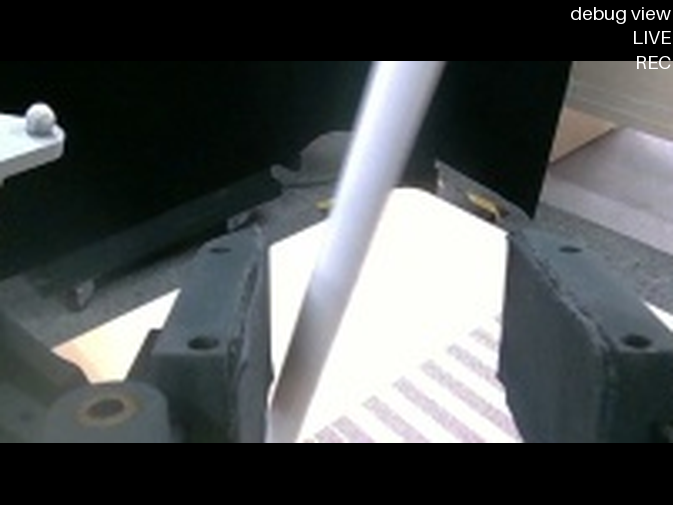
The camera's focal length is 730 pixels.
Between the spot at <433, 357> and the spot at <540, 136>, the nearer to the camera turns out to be the spot at <433, 357>.
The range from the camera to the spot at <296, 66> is 1.61 metres.
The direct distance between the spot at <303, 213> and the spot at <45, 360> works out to 1.62 metres.
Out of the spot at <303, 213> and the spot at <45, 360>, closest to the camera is the spot at <45, 360>.
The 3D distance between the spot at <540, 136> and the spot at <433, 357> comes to 1.07 metres.
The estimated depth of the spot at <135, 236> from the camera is 1.57 metres.
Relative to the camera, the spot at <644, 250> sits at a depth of 1.65 metres.
